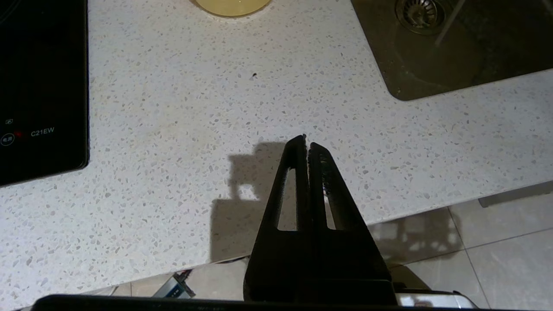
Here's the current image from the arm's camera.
Q1. Give an estimate of the distance between the surface at column 501, row 57 and the black cooktop seen at column 43, row 86.
A1. 0.480 m

Q2. What's the z-distance of the black cooktop seen at column 43, row 86 from the camera?
A2. 0.295 m

Q3. Need depth of the surface at column 407, row 148 from the camera.
A3. 0.256 m

Q4. Report the depth value at the surface at column 429, row 91.
A4. 0.275 m

